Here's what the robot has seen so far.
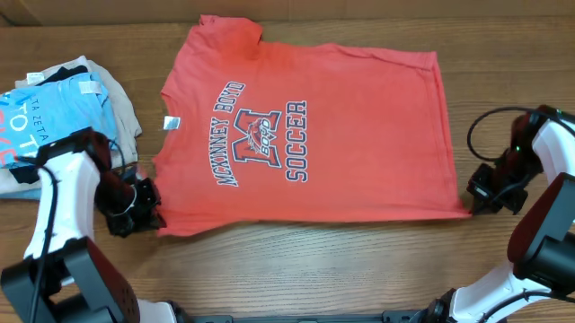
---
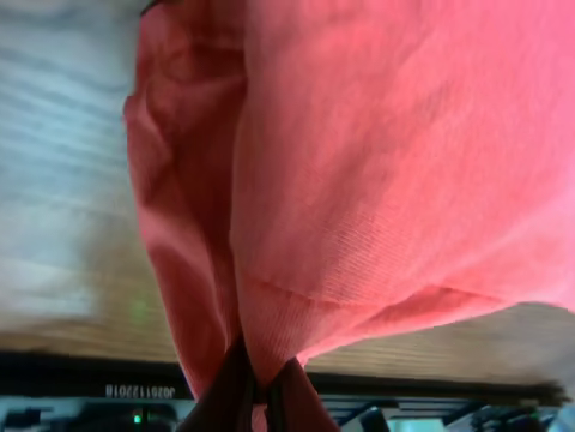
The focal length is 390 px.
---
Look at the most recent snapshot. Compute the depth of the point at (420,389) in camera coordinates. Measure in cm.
42.0cm

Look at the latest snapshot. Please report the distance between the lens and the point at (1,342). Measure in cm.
20.9cm

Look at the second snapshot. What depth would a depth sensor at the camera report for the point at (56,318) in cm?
20.7cm

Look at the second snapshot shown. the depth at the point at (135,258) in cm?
19.0cm

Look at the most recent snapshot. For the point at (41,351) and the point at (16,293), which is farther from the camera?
The point at (41,351)

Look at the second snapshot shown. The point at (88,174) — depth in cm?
15.1cm

